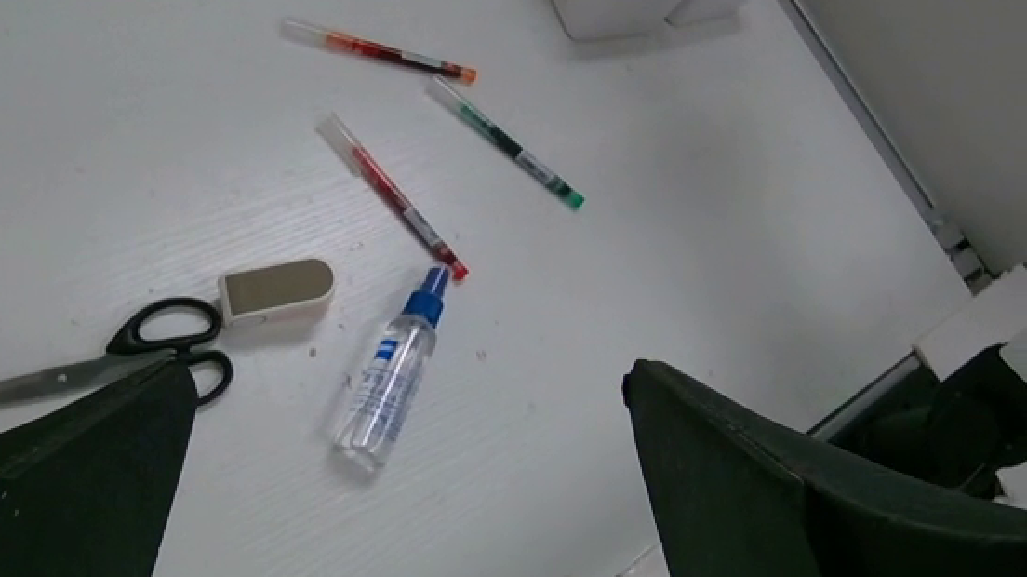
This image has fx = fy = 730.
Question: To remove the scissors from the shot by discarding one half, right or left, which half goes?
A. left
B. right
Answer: A

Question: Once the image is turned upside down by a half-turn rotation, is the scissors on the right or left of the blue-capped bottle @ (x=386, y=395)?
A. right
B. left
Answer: A

